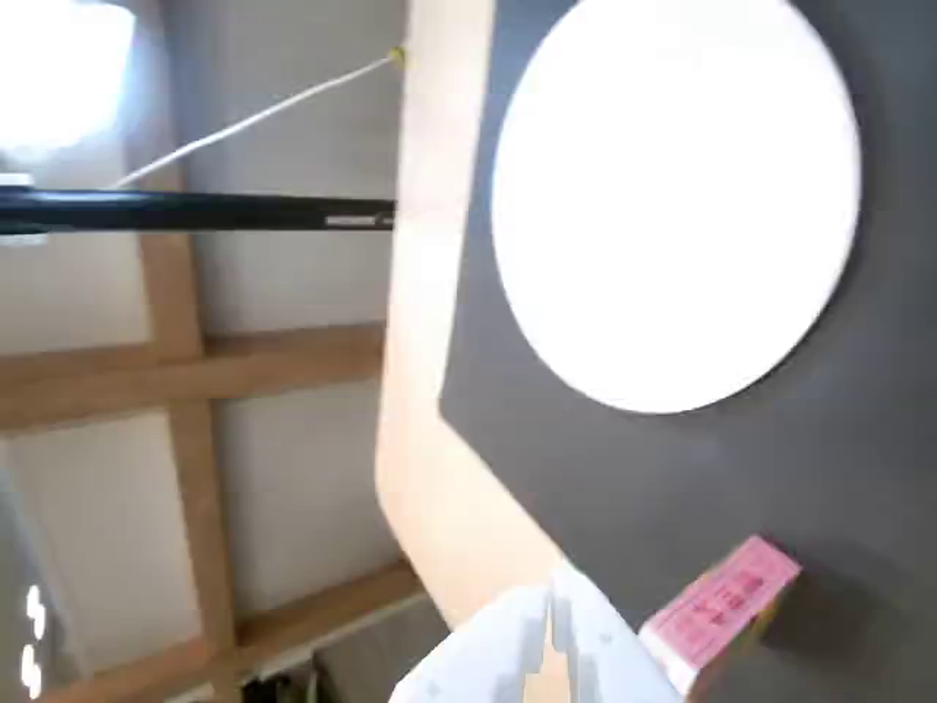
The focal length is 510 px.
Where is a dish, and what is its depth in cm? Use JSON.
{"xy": [672, 198], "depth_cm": 21.4}
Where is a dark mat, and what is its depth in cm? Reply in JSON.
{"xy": [820, 482], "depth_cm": 18.9}
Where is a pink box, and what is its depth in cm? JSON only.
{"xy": [719, 611], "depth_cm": 18.3}
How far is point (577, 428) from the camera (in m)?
0.285
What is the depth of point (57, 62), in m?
0.260
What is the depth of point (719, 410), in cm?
21.7
